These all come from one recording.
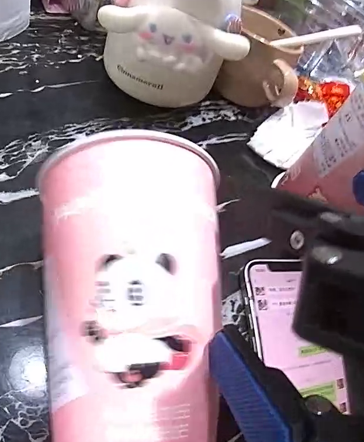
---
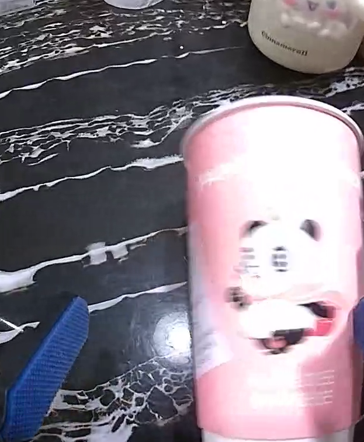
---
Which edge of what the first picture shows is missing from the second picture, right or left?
Right.
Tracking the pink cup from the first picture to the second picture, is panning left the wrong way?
Yes.
